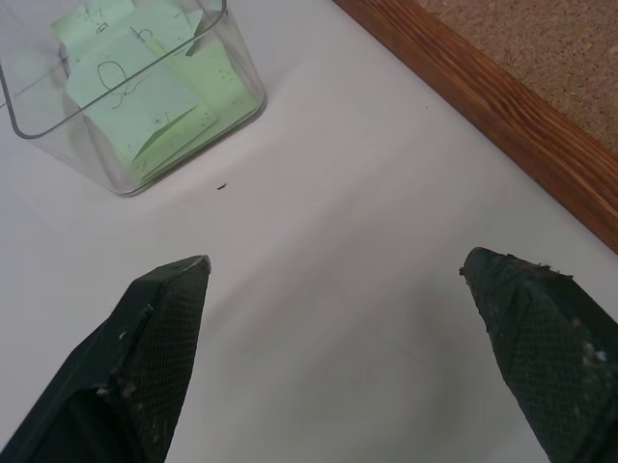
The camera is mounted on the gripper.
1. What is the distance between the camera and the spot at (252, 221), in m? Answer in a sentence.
Looking through the camera, the spot at (252, 221) is about 0.170 meters away.
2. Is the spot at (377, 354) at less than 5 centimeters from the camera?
No.
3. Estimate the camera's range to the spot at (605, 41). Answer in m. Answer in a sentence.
From the viewpoint of this photo, the spot at (605, 41) is 0.158 meters away.
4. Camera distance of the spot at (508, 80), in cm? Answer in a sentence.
The distance from the camera to the spot at (508, 80) is 16.0 centimeters.
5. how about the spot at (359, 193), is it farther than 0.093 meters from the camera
Yes.
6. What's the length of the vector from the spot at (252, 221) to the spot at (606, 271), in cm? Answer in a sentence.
distance from the spot at (252, 221) to the spot at (606, 271) is roughly 13.8 centimeters
